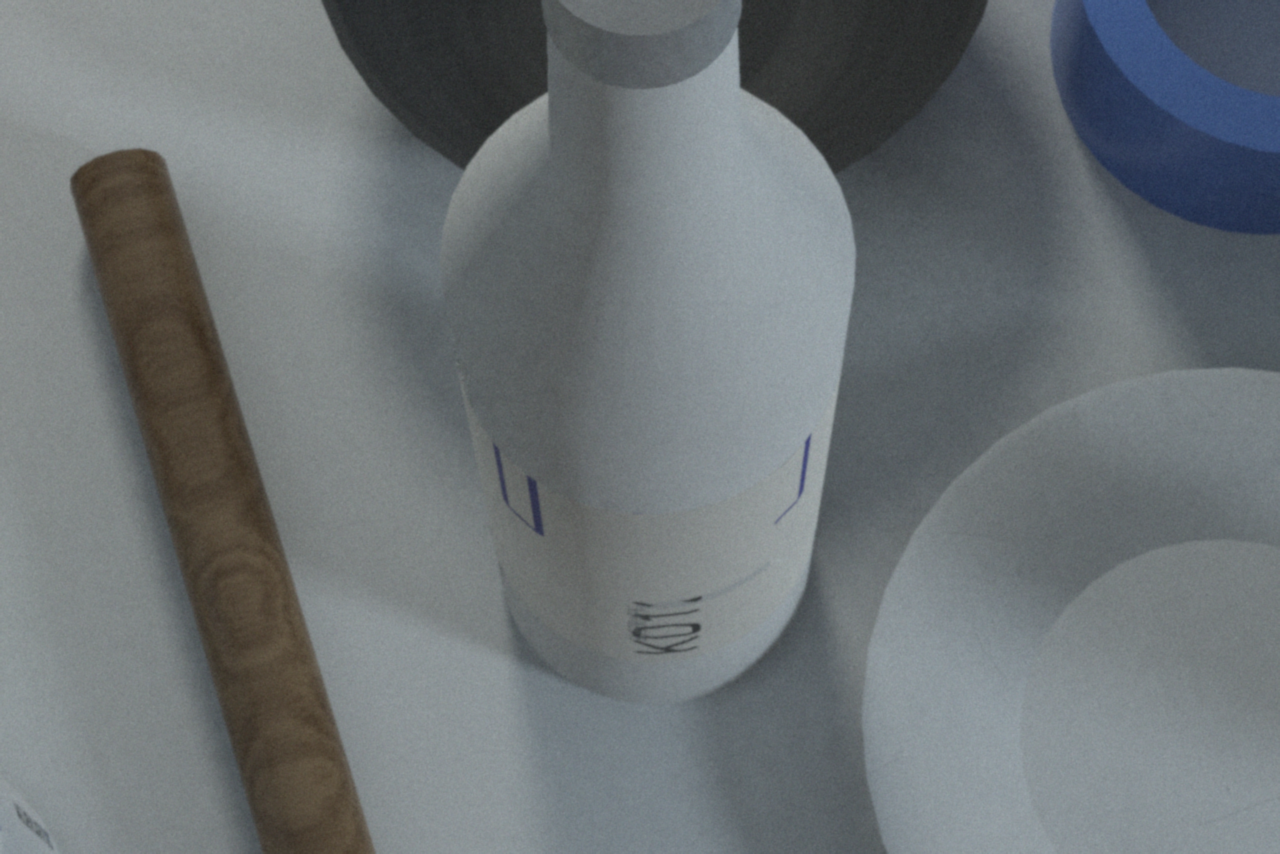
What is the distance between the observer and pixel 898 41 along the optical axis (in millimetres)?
708

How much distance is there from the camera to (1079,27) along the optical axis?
691mm

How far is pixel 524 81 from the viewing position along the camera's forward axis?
2.375 ft

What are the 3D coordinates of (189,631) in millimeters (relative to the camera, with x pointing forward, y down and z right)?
(681, 50, -110)

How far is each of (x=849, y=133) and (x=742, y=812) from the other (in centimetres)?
16.9

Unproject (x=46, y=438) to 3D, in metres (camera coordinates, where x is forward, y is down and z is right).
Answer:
(0.698, 0.003, -0.148)

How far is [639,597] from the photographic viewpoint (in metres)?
0.586

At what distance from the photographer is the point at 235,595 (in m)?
0.657

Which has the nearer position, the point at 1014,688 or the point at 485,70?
the point at 1014,688

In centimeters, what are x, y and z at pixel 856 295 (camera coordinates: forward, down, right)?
(70.8, -3.3, 5.5)

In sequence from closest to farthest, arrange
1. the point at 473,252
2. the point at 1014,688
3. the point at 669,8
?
the point at 669,8, the point at 473,252, the point at 1014,688

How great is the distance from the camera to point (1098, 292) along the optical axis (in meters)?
0.708

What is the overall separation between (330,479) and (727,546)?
0.162 m

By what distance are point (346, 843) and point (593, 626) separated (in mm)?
80

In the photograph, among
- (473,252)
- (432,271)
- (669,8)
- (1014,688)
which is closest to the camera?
(669,8)

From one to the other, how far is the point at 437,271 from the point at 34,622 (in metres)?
0.133

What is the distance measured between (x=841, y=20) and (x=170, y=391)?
19.9 centimetres

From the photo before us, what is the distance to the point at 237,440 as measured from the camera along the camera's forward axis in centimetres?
67.5

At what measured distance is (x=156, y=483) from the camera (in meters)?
0.678

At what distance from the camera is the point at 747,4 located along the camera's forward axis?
732mm

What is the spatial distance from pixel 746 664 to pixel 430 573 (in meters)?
0.082
